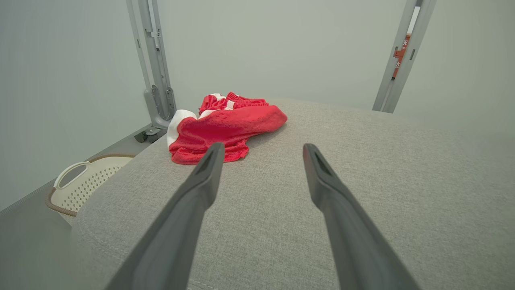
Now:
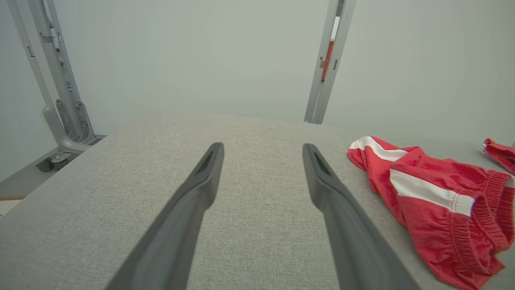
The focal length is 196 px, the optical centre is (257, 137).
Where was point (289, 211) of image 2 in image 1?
[365, 174]
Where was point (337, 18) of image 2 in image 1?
[417, 8]
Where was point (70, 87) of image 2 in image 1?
[163, 75]
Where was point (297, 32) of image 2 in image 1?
[373, 20]
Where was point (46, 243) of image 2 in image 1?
[177, 170]
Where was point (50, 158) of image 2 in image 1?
[144, 132]
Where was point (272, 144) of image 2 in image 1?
[345, 123]
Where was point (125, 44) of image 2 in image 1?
[209, 38]
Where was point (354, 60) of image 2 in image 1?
[436, 49]
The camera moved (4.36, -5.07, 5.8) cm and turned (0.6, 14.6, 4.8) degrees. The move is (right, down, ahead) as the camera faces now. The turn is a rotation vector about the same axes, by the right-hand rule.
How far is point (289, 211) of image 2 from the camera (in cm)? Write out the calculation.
Same point in image 1: (365, 174)
Lens distortion: small
Corrected for the turn = (365, 174) rotated by (-0.6, -14.6, -4.8) degrees = (309, 166)
Parallax in y = 166 - 211 = -45 px
Pixels from centre = 166 - 137 = 29 px
Depth = (focal length × move down - pixels from centre × move ahead) / parallax = (196 × (-5.07) - 29 × 5.8) / (-45) = (-993.72 - 168.2) / (-45) = -1161.92 / (-45) = 25.8 cm
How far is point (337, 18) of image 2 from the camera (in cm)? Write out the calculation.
Same point in image 1: (417, 8)
Lens distortion: too large to triangulate
Estimated depth ≈ 66.5 cm
